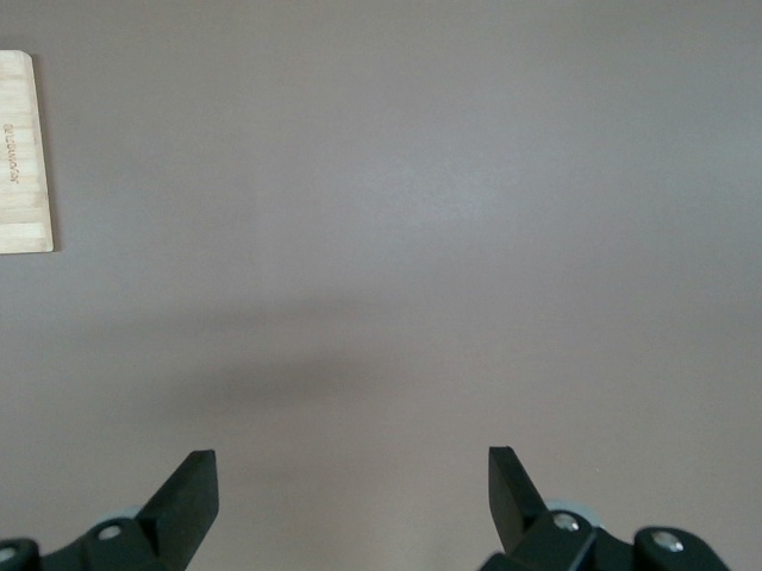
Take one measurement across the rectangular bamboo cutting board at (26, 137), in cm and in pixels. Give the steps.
True span ≈ 23.8 cm
Opposite edges: (26, 54), (26, 252)
Span in pixels = 252 − 54 = 198 px
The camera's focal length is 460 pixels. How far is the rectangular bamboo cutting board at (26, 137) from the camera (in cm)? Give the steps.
Distance = focal length × true span / span in pixels = 460 × 23.8 / 198 = 55.3 cm
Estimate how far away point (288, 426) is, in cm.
61.0
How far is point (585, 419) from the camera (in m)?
0.621
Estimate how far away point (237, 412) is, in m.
0.606
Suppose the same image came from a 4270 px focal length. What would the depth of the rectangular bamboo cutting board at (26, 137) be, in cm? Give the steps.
Distance = focal length × true span / span in pixels = 4270 × 23.8 / 198 = 513.3 cm
